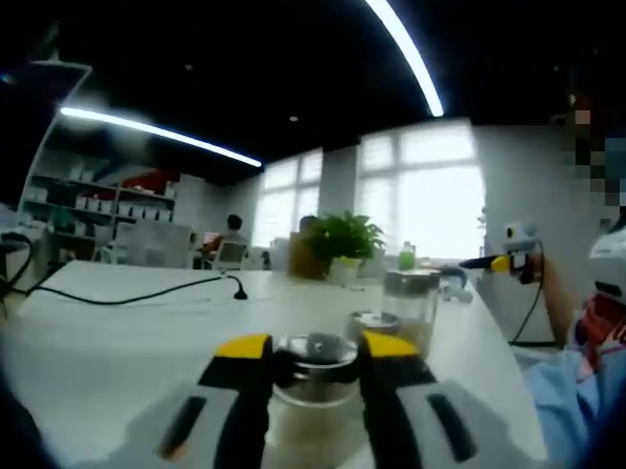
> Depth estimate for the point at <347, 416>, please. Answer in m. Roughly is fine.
0.13 m, roughly.
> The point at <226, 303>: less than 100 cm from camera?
Yes.
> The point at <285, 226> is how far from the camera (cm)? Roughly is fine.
The depth is 386 cm.
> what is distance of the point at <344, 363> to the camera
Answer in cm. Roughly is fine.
8 cm or so.
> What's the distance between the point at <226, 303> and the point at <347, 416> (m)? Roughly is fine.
Approximately 0.41 m.
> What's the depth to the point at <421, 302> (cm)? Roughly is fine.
Maybe 22 cm.
